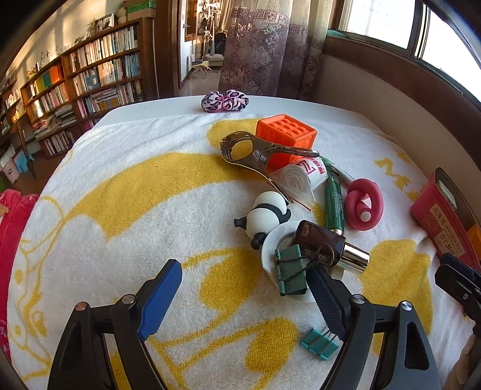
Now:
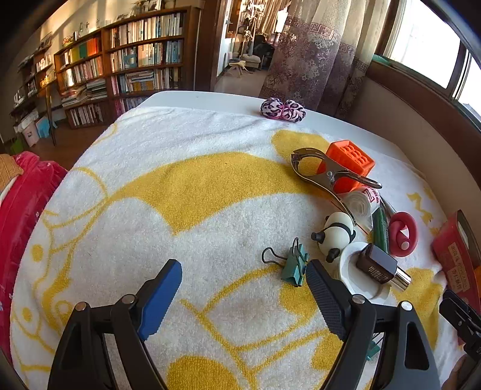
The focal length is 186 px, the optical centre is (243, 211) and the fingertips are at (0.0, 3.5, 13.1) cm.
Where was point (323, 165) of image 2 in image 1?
[252, 146]
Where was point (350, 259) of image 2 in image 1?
[279, 243]
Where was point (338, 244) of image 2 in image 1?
[263, 227]
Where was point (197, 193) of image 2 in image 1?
[128, 201]
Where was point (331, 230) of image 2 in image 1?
[254, 213]
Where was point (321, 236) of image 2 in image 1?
[242, 221]
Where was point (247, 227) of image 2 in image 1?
[169, 224]
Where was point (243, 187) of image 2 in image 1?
[170, 186]
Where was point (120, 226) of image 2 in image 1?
[71, 241]
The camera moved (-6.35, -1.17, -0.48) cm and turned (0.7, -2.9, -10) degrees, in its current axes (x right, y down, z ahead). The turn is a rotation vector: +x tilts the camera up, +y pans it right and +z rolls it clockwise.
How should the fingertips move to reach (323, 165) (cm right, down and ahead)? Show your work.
Match in image 1: (252, 146)
Lens distortion: too large to triangulate
Depth ≈ 20.7 cm
Right of the camera ≈ 9.7 cm
Down from the camera ≈ -5.6 cm
Offset = (right, down, depth) - fingertips = (9.7, -5.6, 20.7) - (0.0, 3.5, 13.1) = (9.7, -9.1, 7.6) cm
Would closing now pinch that exact spot? no
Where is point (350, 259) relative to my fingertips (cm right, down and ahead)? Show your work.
Match in image 1: (279, 243)
Lens distortion: too large to triangulate
Depth ≈ 13.7 cm
Right of the camera ≈ 9.2 cm
Down from the camera ≈ 4.2 cm
Offset = (right, down, depth) - fingertips = (9.2, 4.2, 13.7) - (0.0, 3.5, 13.1) = (9.2, 0.7, 0.6) cm
Would closing now pinch that exact spot? no
